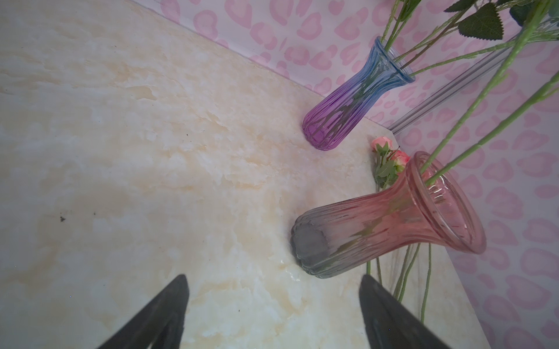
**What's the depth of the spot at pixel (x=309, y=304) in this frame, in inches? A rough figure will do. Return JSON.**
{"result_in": 12}

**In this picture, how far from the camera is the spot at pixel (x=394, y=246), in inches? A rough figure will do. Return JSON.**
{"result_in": 9}

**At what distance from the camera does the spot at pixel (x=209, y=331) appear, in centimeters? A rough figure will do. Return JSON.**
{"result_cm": 22}

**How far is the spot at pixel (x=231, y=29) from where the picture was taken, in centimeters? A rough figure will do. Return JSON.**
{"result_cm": 48}

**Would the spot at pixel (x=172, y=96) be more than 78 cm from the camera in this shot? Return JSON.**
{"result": false}

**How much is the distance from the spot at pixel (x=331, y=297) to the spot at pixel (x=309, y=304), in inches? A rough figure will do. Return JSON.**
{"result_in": 2}

